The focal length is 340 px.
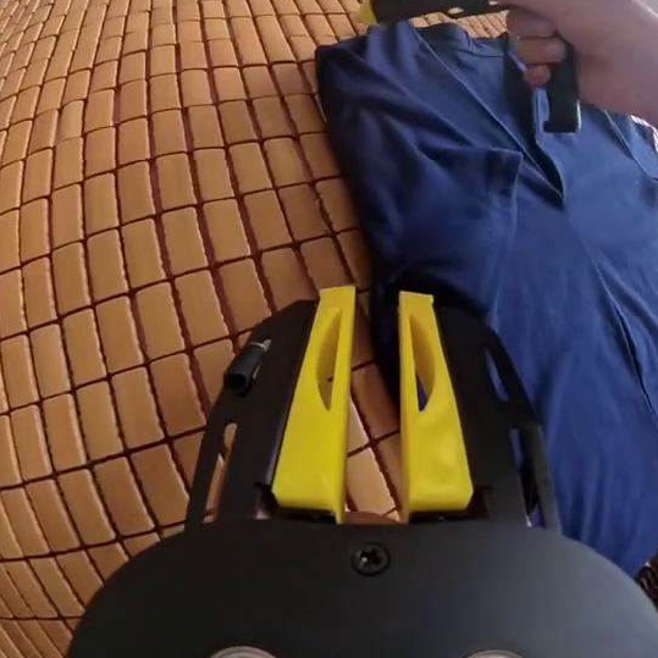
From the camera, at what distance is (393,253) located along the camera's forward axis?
0.190 meters

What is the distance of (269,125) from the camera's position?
0.654 feet

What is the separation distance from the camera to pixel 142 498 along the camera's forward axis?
0.146 meters

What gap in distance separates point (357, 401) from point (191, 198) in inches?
5.65

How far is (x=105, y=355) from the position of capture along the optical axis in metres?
0.157

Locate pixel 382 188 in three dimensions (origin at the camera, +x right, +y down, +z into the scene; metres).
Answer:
(0.032, -0.086, 0.197)

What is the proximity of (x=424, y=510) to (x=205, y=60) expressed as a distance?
29.2 centimetres

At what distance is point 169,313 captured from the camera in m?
0.167

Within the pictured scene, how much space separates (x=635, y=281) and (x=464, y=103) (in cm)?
23.0

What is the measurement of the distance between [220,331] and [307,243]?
2.66 inches

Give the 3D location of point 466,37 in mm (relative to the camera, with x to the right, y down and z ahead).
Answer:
(129, -292, 245)

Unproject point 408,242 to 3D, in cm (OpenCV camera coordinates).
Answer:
(4.6, -5.1, 19.4)

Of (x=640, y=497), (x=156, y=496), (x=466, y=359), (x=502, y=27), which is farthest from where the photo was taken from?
(x=502, y=27)

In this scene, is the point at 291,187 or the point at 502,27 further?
the point at 502,27

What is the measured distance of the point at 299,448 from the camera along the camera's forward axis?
7.3cm

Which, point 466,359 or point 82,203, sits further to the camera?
point 82,203

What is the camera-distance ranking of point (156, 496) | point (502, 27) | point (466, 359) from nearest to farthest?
point (466, 359)
point (156, 496)
point (502, 27)

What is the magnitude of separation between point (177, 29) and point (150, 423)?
0.944 feet

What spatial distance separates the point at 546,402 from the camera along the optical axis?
0.631 ft

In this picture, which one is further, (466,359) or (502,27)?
(502,27)

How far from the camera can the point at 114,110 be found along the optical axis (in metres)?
0.178

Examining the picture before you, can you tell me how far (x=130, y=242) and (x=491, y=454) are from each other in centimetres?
18.9

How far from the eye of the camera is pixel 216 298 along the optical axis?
0.569ft
